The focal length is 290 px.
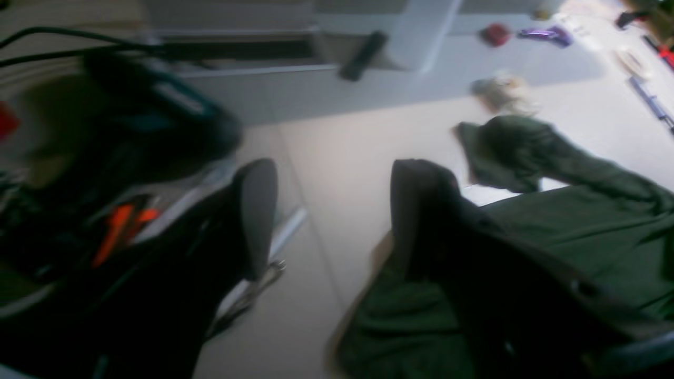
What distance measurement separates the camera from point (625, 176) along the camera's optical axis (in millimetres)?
442

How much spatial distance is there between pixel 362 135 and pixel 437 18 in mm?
206

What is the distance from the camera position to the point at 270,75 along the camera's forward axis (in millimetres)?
389

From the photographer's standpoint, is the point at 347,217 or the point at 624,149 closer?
the point at 347,217

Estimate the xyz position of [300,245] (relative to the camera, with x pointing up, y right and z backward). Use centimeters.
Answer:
(-5.2, -4.1, -28.7)

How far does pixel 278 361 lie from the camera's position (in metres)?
0.24

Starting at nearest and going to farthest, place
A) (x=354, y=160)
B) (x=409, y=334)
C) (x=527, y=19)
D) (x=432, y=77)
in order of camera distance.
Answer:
(x=409, y=334) → (x=354, y=160) → (x=432, y=77) → (x=527, y=19)

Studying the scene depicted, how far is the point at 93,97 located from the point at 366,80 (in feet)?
1.11

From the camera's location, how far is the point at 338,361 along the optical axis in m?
0.25

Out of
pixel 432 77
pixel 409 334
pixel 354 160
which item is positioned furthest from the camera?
pixel 432 77

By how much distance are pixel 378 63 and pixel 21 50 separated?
0.46 meters

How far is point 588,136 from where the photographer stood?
0.49 m

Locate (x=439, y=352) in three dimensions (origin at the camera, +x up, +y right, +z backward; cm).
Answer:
(-14.9, 9.0, -26.4)

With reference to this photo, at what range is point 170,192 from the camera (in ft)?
0.92

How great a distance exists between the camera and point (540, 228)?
359 millimetres

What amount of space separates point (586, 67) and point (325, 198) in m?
0.67

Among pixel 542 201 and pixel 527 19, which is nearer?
pixel 542 201

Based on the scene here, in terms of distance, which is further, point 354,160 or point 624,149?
point 624,149

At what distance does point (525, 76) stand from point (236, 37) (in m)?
0.51

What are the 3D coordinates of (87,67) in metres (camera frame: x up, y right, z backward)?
(0.131, -0.266, -0.294)

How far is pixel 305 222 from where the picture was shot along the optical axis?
0.30 meters

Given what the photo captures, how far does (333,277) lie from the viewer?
278mm

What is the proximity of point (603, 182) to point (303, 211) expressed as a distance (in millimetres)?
451
